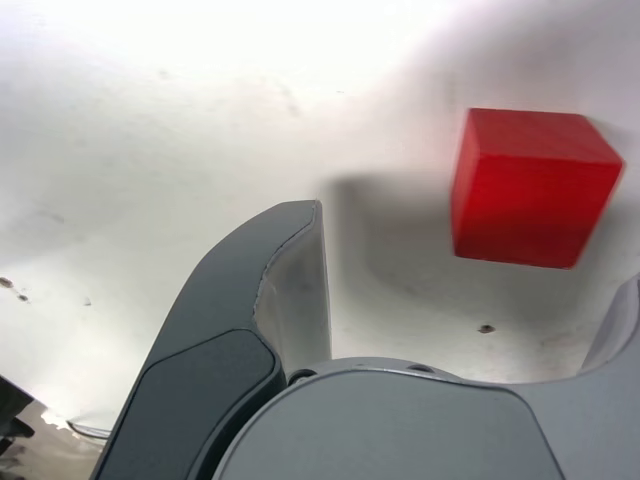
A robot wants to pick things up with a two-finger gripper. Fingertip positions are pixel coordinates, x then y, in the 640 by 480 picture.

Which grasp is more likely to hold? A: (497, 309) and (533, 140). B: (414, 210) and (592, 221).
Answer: B

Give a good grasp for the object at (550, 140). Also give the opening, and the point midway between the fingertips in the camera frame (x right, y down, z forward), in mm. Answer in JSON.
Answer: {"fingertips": [[435, 221], [606, 99]], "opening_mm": 70, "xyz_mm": [72, -27, 145]}

